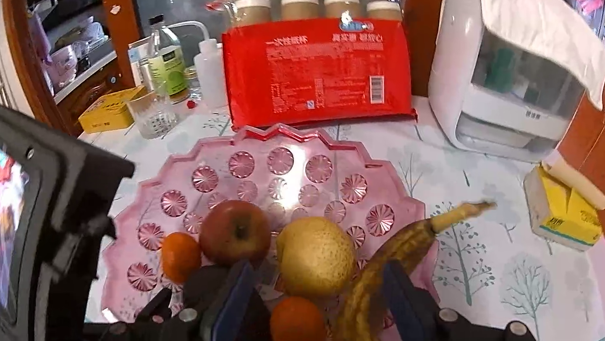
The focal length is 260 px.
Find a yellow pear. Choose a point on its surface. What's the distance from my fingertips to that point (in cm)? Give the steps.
Where the fingertips would meet: pixel (319, 267), depth ≈ 12.9 cm
Yellow pear: pixel (315, 253), depth ≈ 17.4 cm
Ahead = object depth - fingertip depth = 17.4 - 12.9 = 4.5 cm
Right of the fingertips ≈ -0.3 cm
Down from the fingertips ≈ 0.3 cm
Total distance = sqrt(ahead^2 + right^2 + down^2) = sqrt(4.5^2 + (-0.3)^2 + 0.3^2) = 4.5 cm
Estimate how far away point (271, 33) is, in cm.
28.8
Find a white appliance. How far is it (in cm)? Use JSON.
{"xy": [515, 61], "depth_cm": 23.0}
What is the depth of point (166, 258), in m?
0.18
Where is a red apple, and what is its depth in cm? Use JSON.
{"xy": [235, 230], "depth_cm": 20.1}
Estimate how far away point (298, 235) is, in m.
0.18
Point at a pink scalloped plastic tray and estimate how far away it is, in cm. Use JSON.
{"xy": [294, 173], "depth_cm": 27.3}
